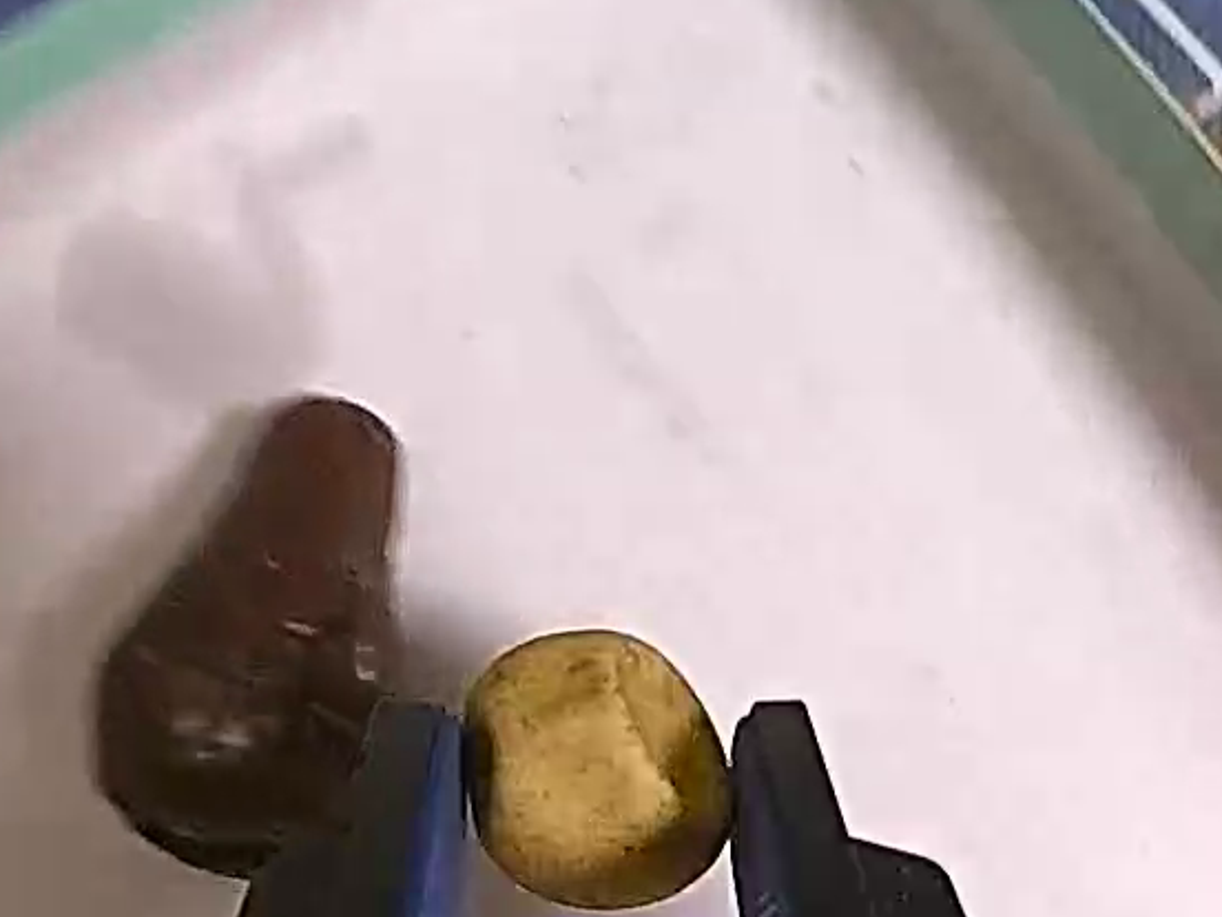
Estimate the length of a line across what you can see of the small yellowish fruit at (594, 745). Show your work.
Real span ~ 2.5 cm
Endpoints: (583, 630), (612, 912)
Span in pixels = sqrt((612 - 583)**2 + (912 - 630)**2) = 283 px
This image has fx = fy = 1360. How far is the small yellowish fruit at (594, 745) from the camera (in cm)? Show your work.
Distance = focal length * real span / span in pixels = 1360 * 2.5 / 283 = 12.0 cm
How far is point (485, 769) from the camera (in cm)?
11.5
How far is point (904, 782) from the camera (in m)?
0.146
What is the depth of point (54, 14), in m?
0.167
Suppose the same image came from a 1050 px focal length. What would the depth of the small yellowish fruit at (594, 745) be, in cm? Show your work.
Distance = focal length * real span / span in pixels = 1050 * 2.5 / 283 = 9.3 cm
